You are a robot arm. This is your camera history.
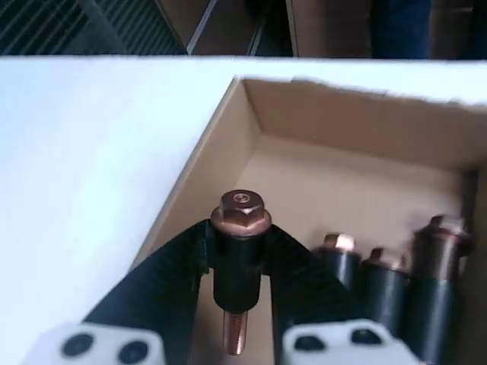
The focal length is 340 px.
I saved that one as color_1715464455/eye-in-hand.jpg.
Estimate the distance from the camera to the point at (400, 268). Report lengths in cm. 14.8
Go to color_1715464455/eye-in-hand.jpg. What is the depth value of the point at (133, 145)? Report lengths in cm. 25.7
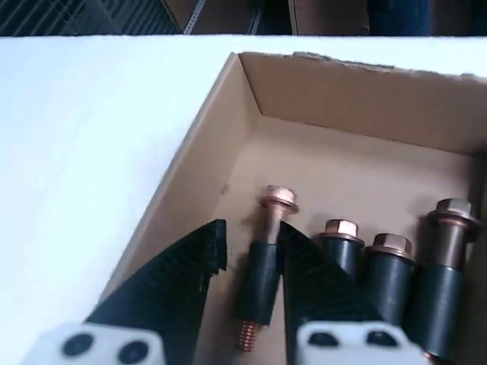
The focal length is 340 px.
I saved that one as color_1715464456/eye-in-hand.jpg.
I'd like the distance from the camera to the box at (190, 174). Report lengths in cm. 15.8
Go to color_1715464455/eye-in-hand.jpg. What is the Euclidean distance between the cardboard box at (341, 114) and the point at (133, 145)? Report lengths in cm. 15.7
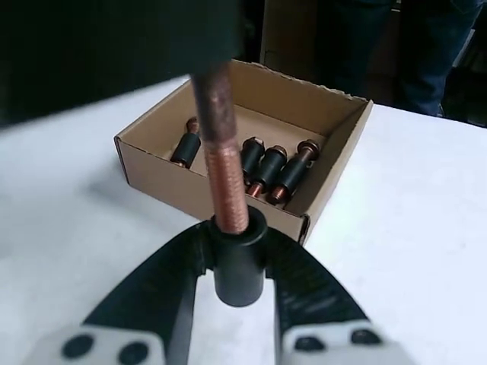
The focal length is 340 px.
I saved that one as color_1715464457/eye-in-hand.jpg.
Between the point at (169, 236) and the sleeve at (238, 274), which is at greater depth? point at (169, 236)
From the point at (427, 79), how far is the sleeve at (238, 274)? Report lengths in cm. 85.1
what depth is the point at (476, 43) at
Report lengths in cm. 140.9
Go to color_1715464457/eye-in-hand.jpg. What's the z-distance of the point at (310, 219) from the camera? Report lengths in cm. 20.9
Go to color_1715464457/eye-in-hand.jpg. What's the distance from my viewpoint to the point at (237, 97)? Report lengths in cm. 36.1
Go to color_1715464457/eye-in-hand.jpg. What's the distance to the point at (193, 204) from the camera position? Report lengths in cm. 25.6
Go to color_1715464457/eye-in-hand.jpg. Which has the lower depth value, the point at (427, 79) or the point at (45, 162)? point at (45, 162)
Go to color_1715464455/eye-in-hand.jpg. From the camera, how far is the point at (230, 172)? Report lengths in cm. 19.6
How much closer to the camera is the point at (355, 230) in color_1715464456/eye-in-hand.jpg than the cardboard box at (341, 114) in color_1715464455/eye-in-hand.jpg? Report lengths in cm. 2.4
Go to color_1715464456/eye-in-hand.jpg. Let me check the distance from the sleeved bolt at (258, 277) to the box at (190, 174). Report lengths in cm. 5.6
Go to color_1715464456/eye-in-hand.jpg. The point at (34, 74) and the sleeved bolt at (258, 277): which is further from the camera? point at (34, 74)
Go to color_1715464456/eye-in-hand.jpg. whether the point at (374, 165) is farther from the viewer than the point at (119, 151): No.
